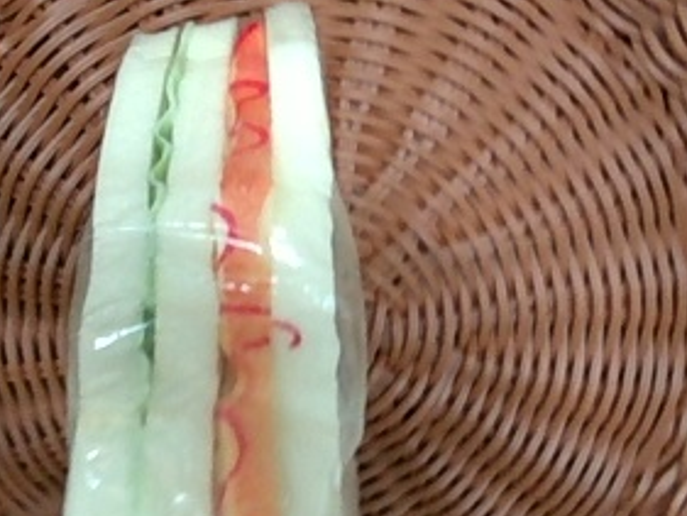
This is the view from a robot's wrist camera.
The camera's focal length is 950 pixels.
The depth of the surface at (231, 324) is 6.9 inches.
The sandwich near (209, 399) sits 6.6 inches from the camera.
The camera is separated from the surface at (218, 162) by 7.6 inches.
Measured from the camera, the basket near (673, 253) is 10.1 inches away.
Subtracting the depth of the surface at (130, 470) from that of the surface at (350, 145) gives 3.3 inches.
